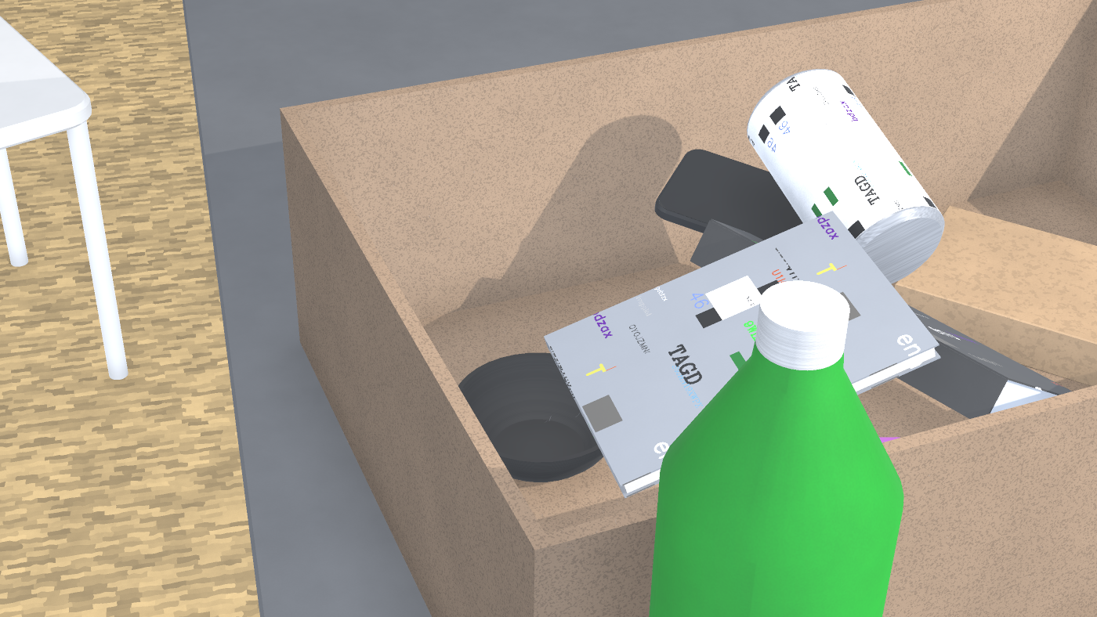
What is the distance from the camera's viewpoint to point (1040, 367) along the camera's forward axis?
1.024 m

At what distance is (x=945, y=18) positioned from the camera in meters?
1.093

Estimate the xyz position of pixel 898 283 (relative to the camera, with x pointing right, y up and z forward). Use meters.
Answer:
(0.227, 0.016, 1.045)

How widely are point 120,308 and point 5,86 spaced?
48.2 centimetres

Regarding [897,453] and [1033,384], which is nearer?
[897,453]

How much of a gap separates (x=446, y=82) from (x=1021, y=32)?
42.5 centimetres

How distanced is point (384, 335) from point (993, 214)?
0.558 meters

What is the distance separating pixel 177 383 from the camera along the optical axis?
2414mm

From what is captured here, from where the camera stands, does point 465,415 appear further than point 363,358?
No

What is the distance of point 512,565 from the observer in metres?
0.677

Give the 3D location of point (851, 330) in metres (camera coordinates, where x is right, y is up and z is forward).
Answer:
(0.154, -0.011, 0.816)

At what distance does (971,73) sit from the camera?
1.129 metres

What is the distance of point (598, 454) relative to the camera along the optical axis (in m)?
0.903

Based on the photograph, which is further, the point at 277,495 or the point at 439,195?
the point at 439,195

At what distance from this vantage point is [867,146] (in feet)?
2.951

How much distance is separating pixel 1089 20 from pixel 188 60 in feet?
8.021

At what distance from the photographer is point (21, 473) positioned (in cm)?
224.1
